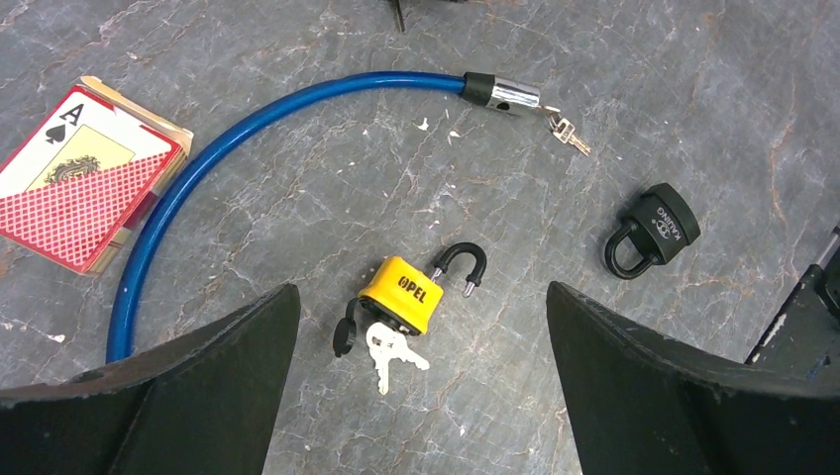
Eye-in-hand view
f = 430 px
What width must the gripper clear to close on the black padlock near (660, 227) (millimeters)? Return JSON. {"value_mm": 53}
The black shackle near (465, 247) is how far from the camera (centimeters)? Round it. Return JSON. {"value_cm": 31}
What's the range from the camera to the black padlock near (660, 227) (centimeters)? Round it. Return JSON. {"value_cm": 35}
